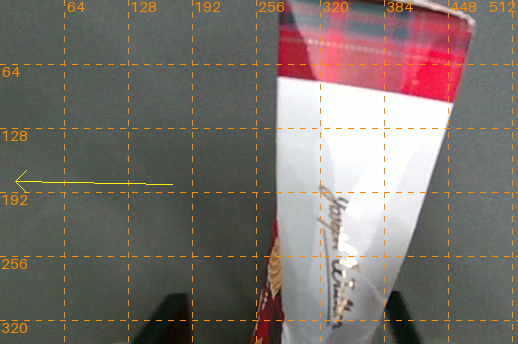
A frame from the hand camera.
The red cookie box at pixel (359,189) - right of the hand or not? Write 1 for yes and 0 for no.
1
